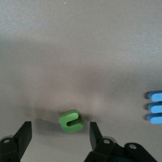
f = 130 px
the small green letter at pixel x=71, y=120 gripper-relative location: Right 0.5 inches, up 0.6 inches and back 0.2 inches.
